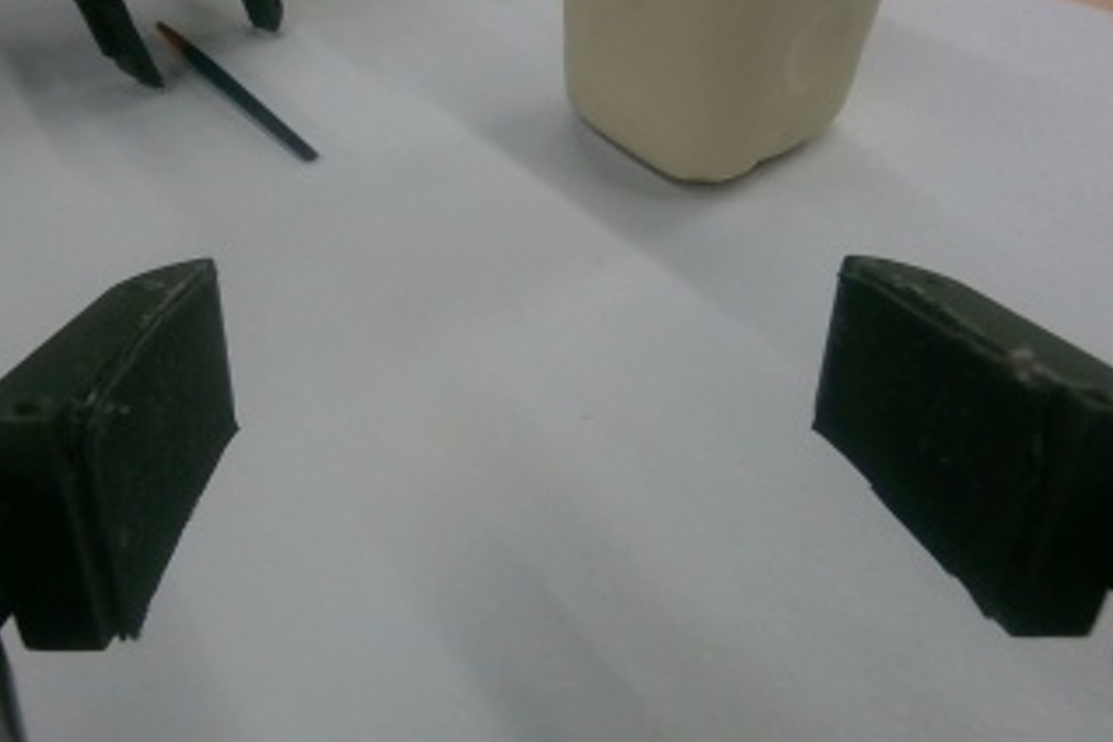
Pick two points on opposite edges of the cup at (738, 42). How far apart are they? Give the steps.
Physical size ≈ 9.5 cm
Edges: (565, 42), (862, 42)
Size in pixels = 862 - 565 = 297 px
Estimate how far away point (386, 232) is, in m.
0.257
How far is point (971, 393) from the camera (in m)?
0.076
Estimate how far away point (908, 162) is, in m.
0.259
